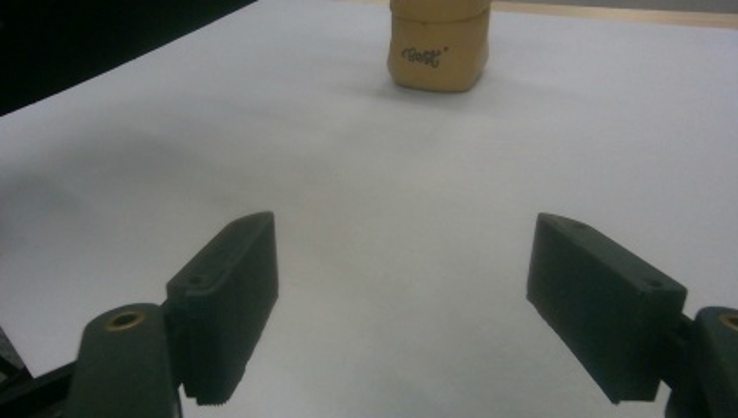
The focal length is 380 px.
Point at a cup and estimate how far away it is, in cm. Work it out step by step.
Position in the image: (436, 39)
Edges: (390, 46), (488, 46)
Size in pixels = 488 - 390 = 98 px
Real size ≈ 7.7 cm
Depth = focal length * real size / size in pixels = 380 * 7.7 / 98 = 29.9 cm
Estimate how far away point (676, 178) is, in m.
0.21
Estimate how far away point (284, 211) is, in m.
0.24
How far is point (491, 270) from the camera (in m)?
0.19
